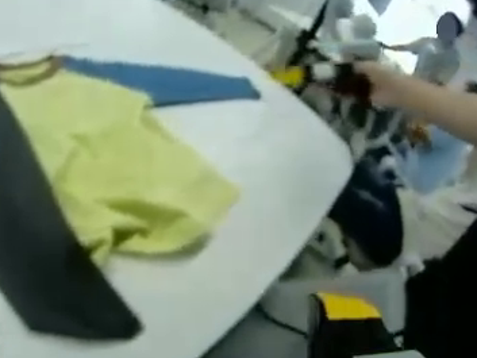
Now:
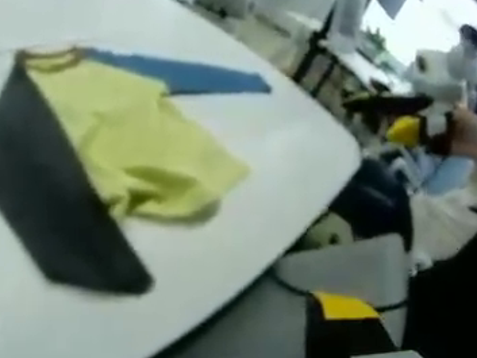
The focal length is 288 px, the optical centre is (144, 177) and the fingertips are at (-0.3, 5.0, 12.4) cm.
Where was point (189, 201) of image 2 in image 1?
[176, 235]
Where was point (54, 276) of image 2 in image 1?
[33, 325]
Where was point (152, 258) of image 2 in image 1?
[138, 300]
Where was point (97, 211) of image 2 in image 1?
[77, 256]
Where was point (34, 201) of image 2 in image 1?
[8, 242]
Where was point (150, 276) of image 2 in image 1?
[137, 319]
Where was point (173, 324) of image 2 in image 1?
out of view
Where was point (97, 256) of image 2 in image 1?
[79, 302]
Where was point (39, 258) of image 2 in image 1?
[17, 305]
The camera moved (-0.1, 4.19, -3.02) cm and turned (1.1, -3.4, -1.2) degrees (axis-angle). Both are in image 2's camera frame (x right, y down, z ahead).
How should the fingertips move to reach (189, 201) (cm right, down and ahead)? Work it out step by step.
Match in image 1: (176, 235)
Lens distortion: small
Corrected for the turn = (176, 235) rotated by (-1.1, 3.4, 1.2) degrees = (192, 242)
Parallax in y = 242 - 201 = 41 px
Pixels from centre = 242 - 177 = 65 px
Depth = (focal length * move down - pixels from centre * move ahead) / parallax = (288 * 4.19 - 65 * (-3.02)) / 41 = (1206.72 - (-196.3)) / 41 = 1403.02 / 41 = 34.2 cm
Right of the camera ≈ 5.5 cm
Down from the camera ≈ 3.0 cm
Offset = (right, down, depth) - fingertips = (5.5, 3.0, 34.2) - (-0.3, 5.0, 12.4) = (5.8, -2.0, 21.8) cm
Would the fingertips close on that exact spot? no
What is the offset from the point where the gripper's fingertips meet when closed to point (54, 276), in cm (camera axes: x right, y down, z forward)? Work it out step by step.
Match in image 1: (33, 325)
Lens distortion: too large to triangulate
Depth by eye ≈ 25.2 cm
Right of the camera ≈ -8.5 cm
Down from the camera ≈ 9.4 cm
Offset = (right, down, depth) - fingertips = (-8.5, 9.4, 25.2) - (-0.3, 5.0, 12.4) = (-8.2, 4.4, 12.8) cm
Would the fingertips close on that exact spot? no
